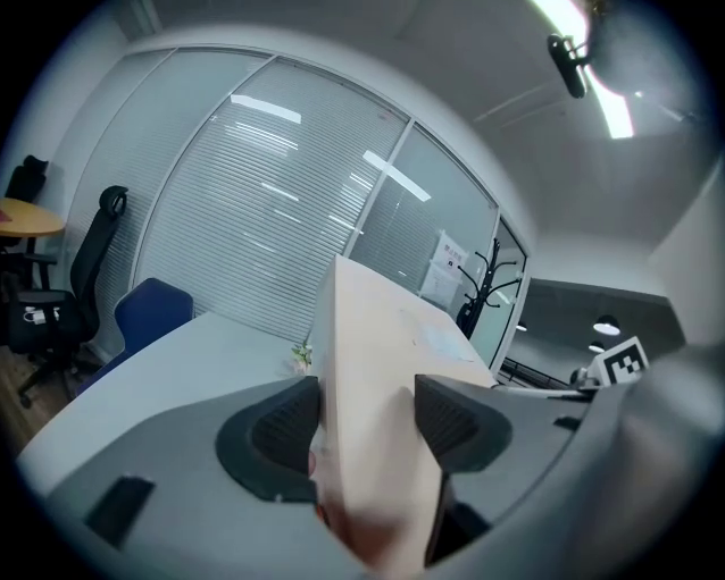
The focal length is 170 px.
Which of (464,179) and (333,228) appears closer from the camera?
(333,228)

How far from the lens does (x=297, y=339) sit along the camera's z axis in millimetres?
843

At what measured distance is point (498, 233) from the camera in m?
1.359

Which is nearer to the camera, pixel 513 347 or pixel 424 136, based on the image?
pixel 424 136

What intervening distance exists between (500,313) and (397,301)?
1.968 m

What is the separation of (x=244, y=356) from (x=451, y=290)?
1.240m

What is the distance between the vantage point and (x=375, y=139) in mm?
834

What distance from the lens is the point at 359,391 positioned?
8.9cm

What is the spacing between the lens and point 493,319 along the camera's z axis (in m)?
1.463

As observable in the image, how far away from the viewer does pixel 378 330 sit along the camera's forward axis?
0.120 m

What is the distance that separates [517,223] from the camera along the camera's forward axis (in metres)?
1.410

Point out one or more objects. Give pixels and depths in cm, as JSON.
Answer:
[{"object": "folder", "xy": [368, 372], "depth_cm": 9.8}]

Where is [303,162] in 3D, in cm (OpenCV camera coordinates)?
(-30.2, -65.3, 73.4)

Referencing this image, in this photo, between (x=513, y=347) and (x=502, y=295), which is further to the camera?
(x=513, y=347)

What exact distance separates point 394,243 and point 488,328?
1334 mm

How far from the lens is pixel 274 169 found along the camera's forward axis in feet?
2.269

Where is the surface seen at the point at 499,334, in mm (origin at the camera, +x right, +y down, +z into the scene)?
(1491, 487, 1538)

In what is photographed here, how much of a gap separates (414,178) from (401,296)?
1.102 m
